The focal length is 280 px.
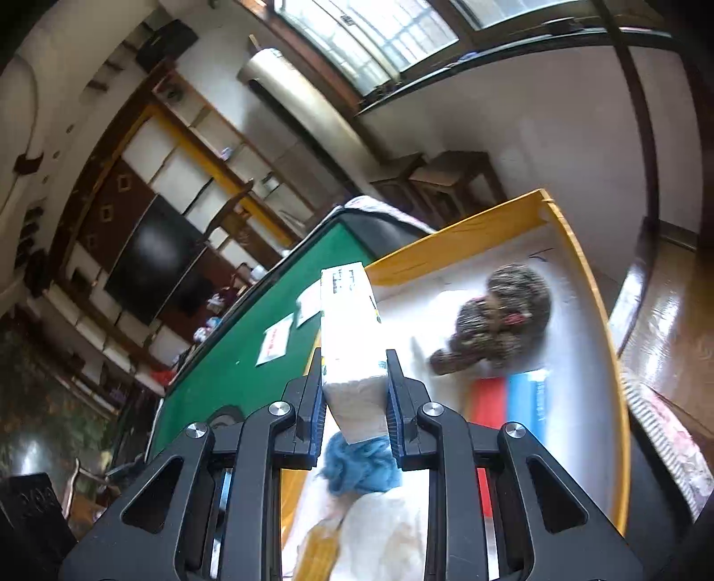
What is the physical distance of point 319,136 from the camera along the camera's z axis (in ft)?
5.495

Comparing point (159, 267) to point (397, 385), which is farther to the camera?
point (159, 267)

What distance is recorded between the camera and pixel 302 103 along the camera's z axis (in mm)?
1525

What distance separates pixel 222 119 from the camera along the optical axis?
1669 millimetres

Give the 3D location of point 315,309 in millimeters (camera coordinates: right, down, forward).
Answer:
(-55, 24, 406)

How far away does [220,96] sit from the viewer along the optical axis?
1586 millimetres

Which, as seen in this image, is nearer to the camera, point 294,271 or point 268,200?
point 294,271

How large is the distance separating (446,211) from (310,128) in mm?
1087

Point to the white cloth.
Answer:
[388, 536]

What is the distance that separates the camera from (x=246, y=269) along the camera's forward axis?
7.671 ft

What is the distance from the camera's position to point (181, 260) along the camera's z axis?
6.877 ft

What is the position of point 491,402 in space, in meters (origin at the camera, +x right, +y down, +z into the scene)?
(0.074, 0.059, 0.126)

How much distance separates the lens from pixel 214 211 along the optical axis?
2.092 meters

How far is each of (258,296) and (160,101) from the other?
2.269 metres

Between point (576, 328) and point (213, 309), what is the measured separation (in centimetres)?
267.6

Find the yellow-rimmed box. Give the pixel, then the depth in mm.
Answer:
(576,250), 118 mm

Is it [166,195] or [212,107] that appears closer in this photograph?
[212,107]

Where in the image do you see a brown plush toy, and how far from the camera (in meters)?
[496, 326], 0.127 meters

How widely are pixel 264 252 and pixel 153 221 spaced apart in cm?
146.9

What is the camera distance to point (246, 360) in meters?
0.464

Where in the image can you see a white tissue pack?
(350,331)
